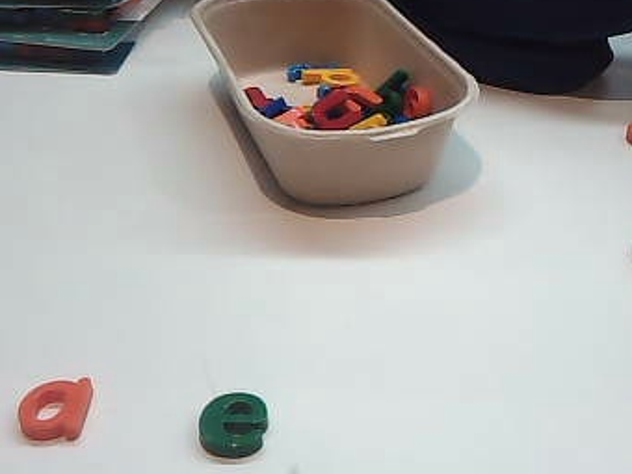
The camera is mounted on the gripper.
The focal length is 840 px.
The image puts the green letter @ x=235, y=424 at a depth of 0.285 meters.
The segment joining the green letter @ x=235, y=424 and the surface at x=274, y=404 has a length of 0.018 meters.
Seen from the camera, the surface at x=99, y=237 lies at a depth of 0.381 meters.
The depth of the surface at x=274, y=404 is 0.298 meters.
